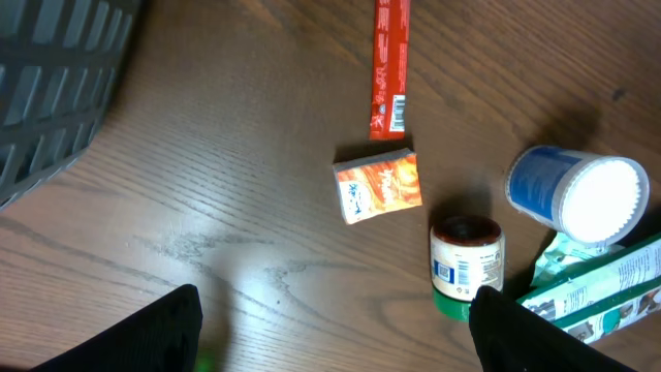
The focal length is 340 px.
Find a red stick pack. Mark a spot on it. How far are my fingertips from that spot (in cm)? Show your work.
Where the fingertips would meet: at (329, 305), depth ≈ 9.5 cm
Red stick pack: at (394, 122), depth ≈ 30.4 cm
Ahead = object depth - fingertip depth = 30.4 - 9.5 = 20.9 cm
Right of the fingertips ≈ 5.6 cm
Down from the fingertips ≈ -9.2 cm
Straight-line distance = √(ahead² + right² + down²) = √(20.9² + 5.6² + (-9.2)²) = 23.5 cm
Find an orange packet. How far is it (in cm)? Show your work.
Pixel: (377, 181)
Edges: (339, 194), (418, 177)
Apparent size = √((418 - 339)² + (194 - 177)²) = 81 px
Physical size ≈ 7.2 cm
Distance from the camera = focal length · physical size / apparent size = 340 · 7.2 / 81 = 30.2 cm
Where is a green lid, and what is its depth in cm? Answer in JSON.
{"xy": [452, 308], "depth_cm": 32.1}
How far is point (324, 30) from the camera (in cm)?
28.2
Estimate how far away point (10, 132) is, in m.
0.146
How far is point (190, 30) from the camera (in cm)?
26.5
